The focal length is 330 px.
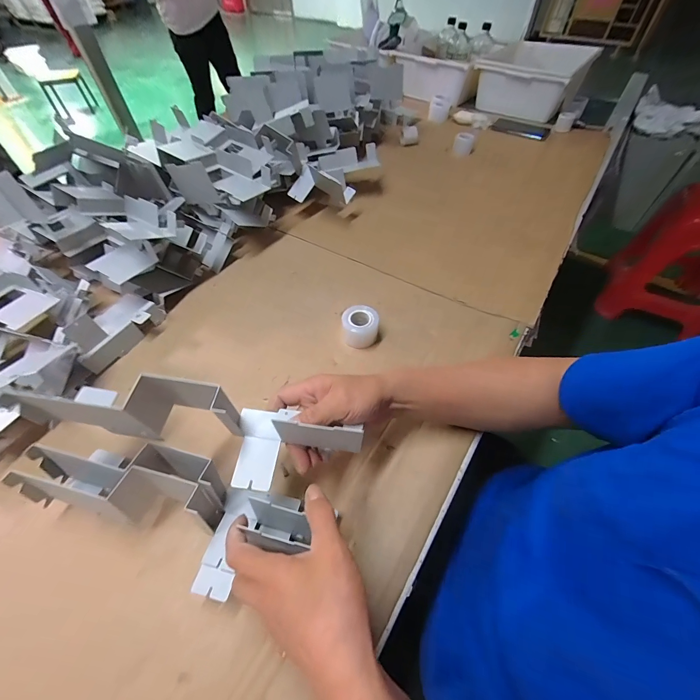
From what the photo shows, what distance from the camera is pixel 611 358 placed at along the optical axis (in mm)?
355

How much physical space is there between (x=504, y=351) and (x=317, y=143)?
64.4cm

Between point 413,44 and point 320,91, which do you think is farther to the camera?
point 413,44

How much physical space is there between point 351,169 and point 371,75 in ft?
1.182

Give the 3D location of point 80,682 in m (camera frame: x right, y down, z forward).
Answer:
(-0.252, 0.312, 0.310)

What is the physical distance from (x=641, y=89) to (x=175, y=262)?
160.6cm

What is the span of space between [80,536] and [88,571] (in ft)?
0.131

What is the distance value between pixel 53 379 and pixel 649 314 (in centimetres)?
196.3

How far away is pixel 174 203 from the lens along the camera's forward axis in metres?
0.638

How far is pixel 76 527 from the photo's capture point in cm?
38.4

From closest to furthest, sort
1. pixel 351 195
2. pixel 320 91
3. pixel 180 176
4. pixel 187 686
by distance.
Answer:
pixel 187 686
pixel 180 176
pixel 351 195
pixel 320 91

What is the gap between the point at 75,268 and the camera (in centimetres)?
59.9

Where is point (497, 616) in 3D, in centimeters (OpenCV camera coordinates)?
(14.5, 26.3, 32.6)

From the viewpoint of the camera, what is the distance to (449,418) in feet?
1.315

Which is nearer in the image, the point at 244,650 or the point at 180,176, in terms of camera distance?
the point at 244,650

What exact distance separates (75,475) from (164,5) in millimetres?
2752

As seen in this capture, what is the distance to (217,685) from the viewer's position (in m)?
0.306

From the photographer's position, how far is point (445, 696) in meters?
0.379

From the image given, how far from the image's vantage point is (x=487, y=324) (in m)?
0.552

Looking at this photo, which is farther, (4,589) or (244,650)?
(4,589)

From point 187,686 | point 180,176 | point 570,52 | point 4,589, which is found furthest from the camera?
point 570,52

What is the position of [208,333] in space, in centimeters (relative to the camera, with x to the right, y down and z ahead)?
(-24.1, -2.8, 56.4)

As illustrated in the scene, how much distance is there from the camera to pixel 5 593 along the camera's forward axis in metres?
0.353
